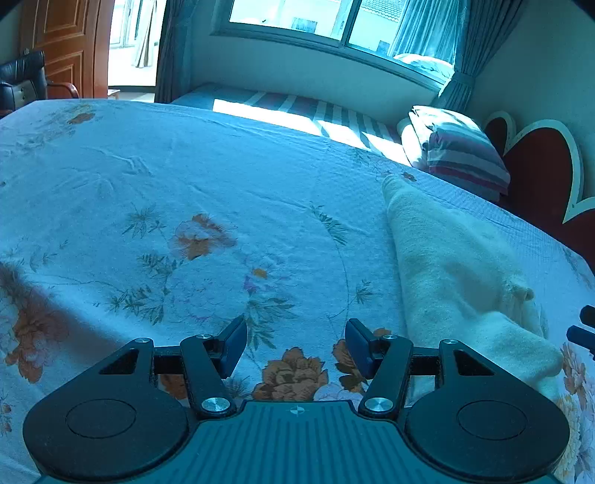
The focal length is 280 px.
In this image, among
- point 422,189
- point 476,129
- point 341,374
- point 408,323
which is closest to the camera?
point 341,374

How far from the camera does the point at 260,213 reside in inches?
11.27

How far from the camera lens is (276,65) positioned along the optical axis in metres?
1.57

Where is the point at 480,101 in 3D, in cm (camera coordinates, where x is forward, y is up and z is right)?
(143.2, 111.7, 130.2)

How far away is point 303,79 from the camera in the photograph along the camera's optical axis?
1.63m

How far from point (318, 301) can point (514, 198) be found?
160.2 cm

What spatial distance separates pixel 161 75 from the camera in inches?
58.16

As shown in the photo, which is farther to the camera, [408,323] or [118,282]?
[408,323]

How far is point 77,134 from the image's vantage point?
1.096ft

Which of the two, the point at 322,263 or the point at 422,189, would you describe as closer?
the point at 322,263

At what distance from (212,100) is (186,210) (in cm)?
143.0

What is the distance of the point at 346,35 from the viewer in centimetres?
141.0

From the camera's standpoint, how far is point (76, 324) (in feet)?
0.50

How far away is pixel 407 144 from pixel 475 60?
92.1 cm

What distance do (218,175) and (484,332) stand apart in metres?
0.33

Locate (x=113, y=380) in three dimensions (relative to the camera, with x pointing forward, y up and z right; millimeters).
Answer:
(61, -35, -53)

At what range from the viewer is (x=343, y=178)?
0.39 metres

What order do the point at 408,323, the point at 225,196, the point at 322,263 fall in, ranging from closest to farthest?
the point at 408,323 < the point at 322,263 < the point at 225,196

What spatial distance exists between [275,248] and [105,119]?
1.482ft

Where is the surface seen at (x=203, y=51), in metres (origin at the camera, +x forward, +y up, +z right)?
(1.490, 1.465, -0.669)

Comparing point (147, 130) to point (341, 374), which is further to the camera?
point (147, 130)

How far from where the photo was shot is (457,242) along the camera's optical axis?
0.854 ft

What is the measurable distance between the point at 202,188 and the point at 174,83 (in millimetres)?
1826
